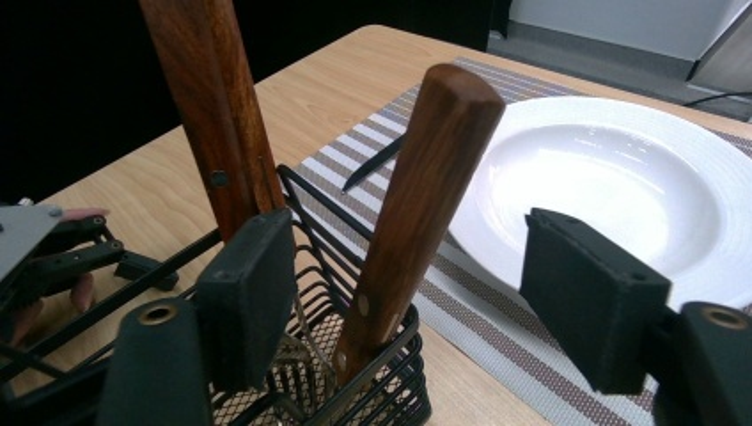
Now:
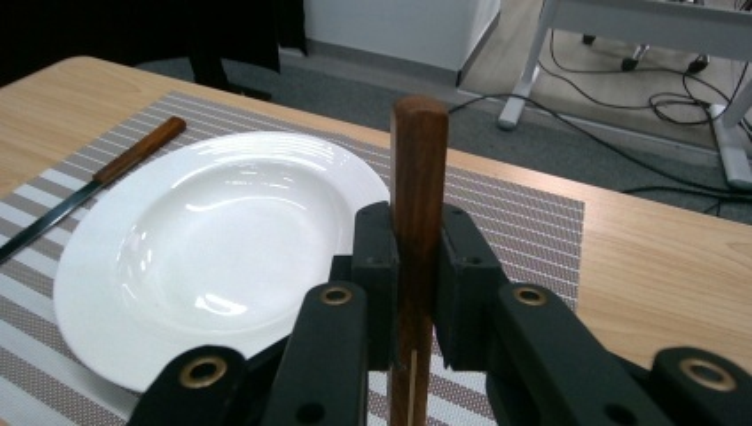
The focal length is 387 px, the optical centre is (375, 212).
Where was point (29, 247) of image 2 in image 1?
[376, 172]
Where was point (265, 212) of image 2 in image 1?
[589, 174]
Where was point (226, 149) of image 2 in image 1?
[552, 110]
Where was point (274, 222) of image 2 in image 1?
[601, 185]
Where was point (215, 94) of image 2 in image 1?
[502, 62]
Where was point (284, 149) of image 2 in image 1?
[614, 116]
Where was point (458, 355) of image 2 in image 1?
on the gripper
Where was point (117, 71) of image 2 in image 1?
[406, 38]
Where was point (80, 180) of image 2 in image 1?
[401, 125]
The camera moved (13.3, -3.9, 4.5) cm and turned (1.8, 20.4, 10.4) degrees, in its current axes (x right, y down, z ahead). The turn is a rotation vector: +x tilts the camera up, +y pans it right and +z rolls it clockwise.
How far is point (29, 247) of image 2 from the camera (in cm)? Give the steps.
Same point in image 1: (376, 172)
Lens distortion: small
Without the rotation = (376, 172) rotated by (-1.8, -20.4, -10.4) degrees = (226, 196)
Disparity in x = 226 - 29 = 197 px
Pixels from centre = 226 - 375 = -149 px
Depth = (focal length · move right - pixels from centre · move ahead) / disparity = (387 · 13.3 - (-149) · 4.5) / 197 = (5147.1 - (-670.5)) / 197 = 5817.6 / 197 = 29.5 cm
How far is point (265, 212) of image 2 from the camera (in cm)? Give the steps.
Same point in image 1: (589, 174)
Lens distortion: small
Without the rotation = (589, 174) rotated by (-1.8, -20.4, -10.4) degrees = (426, 168)
Disparity in x = 426 - 265 = 161 px
Pixels from centre = 426 - 375 = 51 px
Depth = (focal length · move right - pixels from centre · move ahead) / disparity = (387 · 13.3 - 51 · 4.5) / 161 = (5147.1 - 229.5) / 161 = 4917.6 / 161 = 30.5 cm
